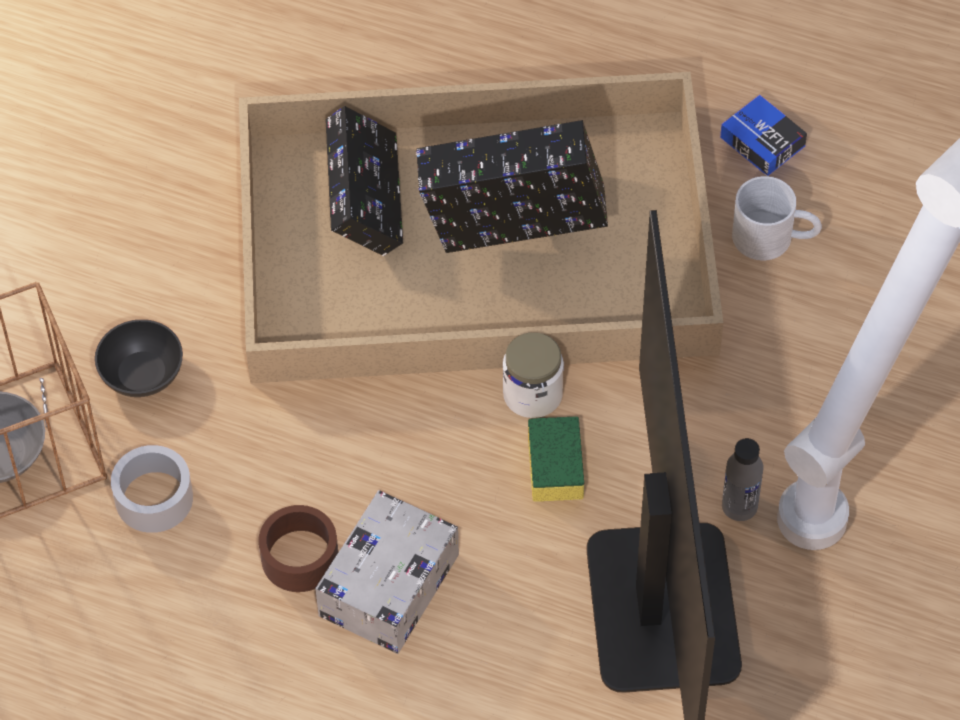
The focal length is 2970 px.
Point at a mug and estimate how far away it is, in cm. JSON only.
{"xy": [767, 218], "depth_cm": 391.0}
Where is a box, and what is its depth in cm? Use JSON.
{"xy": [387, 571], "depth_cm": 355.4}
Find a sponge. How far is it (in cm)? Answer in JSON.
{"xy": [555, 459], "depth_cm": 367.3}
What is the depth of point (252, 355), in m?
3.729
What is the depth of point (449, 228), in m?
3.781
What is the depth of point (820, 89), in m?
4.029
